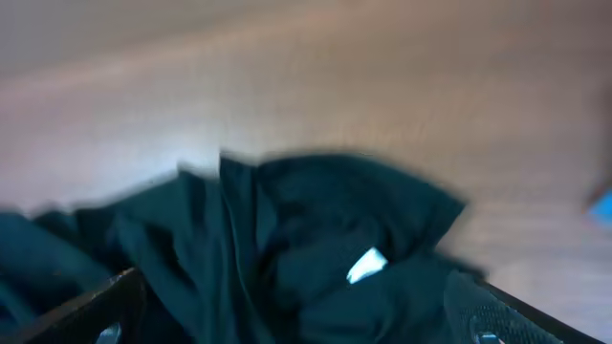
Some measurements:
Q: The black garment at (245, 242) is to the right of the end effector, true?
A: no
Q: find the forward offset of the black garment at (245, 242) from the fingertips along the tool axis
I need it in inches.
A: 5.8 in
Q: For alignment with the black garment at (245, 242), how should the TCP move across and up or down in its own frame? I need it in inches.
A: left by 2.0 in; down by 3.8 in
